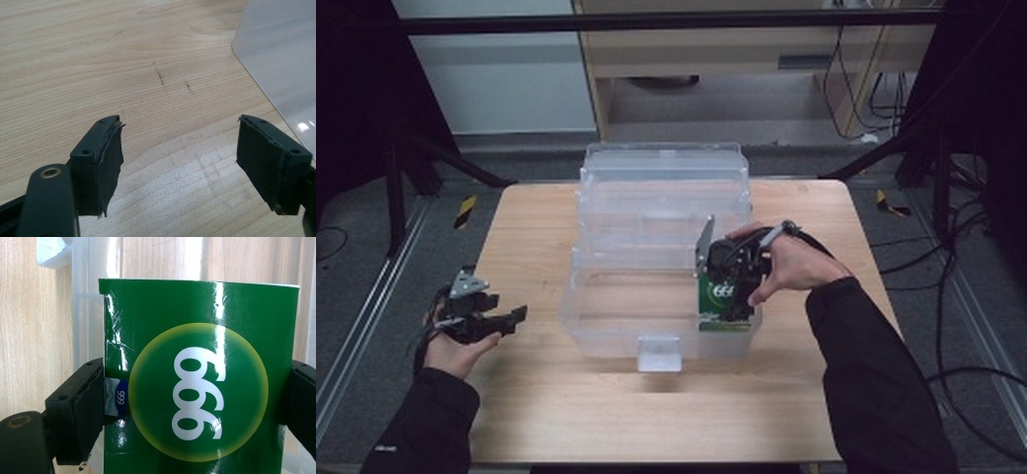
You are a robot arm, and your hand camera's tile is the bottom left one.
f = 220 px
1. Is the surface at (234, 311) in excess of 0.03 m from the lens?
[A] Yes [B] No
[A] Yes
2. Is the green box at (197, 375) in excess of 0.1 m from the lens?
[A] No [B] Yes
[A] No
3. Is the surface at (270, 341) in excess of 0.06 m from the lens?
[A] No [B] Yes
[B] Yes
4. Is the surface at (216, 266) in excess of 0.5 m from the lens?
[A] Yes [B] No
[B] No
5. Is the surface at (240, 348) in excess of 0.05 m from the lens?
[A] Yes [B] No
[A] Yes
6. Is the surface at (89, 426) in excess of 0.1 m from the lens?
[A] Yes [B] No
[B] No
